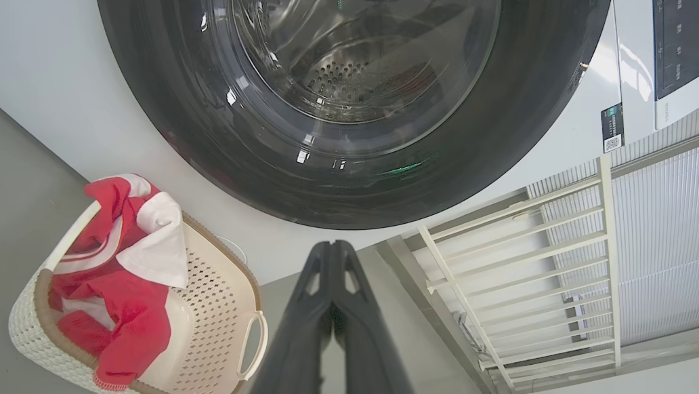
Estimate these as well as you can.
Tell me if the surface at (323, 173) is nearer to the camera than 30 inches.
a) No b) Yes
b
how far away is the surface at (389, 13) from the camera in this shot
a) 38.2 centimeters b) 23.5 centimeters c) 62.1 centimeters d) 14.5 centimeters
a
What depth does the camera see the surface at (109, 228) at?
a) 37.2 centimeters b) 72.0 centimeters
a
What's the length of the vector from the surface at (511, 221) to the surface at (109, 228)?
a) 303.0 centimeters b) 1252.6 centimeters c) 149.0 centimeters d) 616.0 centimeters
c
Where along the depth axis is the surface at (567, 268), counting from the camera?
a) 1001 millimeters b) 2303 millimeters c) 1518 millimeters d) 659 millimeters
c
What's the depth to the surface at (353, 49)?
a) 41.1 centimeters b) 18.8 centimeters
a
